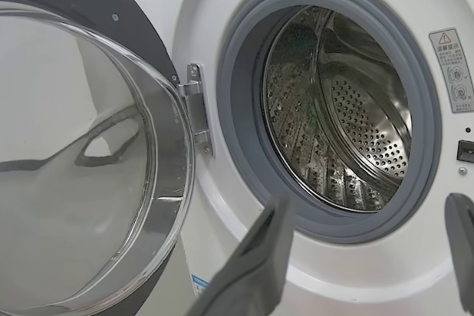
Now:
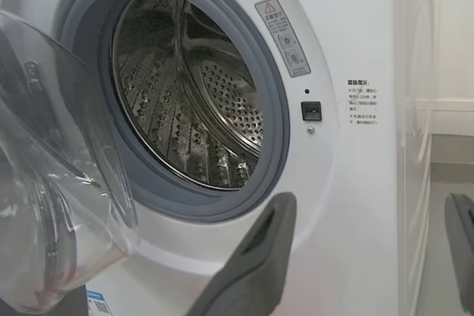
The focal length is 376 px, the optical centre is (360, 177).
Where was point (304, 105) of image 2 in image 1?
[461, 144]
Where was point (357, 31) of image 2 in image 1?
out of view
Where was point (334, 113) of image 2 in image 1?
out of view
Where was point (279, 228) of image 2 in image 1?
on the gripper
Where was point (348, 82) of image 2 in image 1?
out of view
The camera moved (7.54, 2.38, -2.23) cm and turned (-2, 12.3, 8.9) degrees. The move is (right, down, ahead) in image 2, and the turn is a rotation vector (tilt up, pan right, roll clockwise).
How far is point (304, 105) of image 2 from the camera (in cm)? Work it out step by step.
In image 1: (461, 144)
Lens distortion: small
Without the rotation = (461, 144) rotated by (2, -12.3, -8.9) degrees = (371, 123)
Parallax in x = 371 - 304 = 67 px
Pixels from centre = 371 - 360 = 11 px
Depth = (focal length * move right - pixels from centre * move ahead) / parallax = (376 * 7.54 - 11 * (-2.23)) / 67 = (2835.04 - (-24.53)) / 67 = 2859.57 / 67 = 42.7 cm
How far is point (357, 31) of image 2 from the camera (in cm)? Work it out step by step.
In image 1: out of view, so can't triangulate
Depth by eye ≈ 35.9 cm
